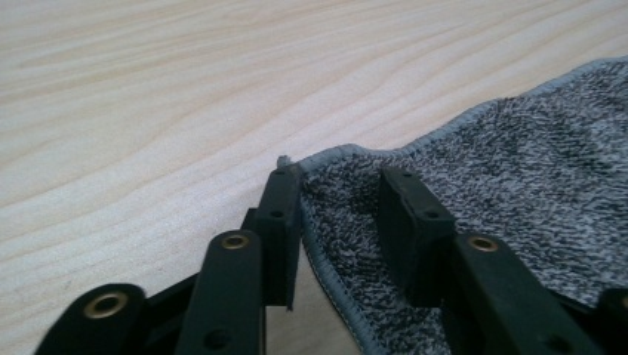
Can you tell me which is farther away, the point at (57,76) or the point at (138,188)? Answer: the point at (57,76)
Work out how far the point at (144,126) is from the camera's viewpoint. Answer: 130 millimetres
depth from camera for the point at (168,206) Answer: 114 millimetres
